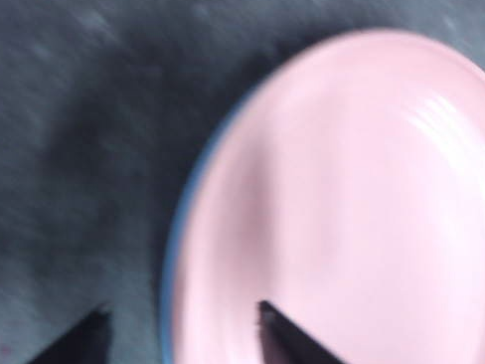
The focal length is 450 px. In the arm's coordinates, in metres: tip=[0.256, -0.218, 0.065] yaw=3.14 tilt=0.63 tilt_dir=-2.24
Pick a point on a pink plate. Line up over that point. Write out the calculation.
Pink plate: at (342, 202)
Where the gripper would land: (141, 306)
Error right in the picture ≈ 0.092 m
Error up in the picture ≈ 0.040 m
Picture right, in the arm's axes = (cos(yaw), sin(yaw)) = (cos(3.14), sin(3.14)) = (-1.000, 0.002)
Picture up, in the arm's axes = (-sin(yaw), cos(yaw)) = (-0.002, -1.000)
Move = error right × picture right + error up × picture up = 0.092 × (-1.000, 0.002) + 0.040 × (-0.002, -1.000) = (-0.092, -0.040) m
Goal = tip + move = (0.256, -0.218) + (-0.092, -0.040) = (0.164, -0.258) m
Length of the move = √((-0.092)² + (-0.040)²) = 0.100 m
Lined up before moving (within 0.02 m)? 0.100 ≥ 0.02, so no
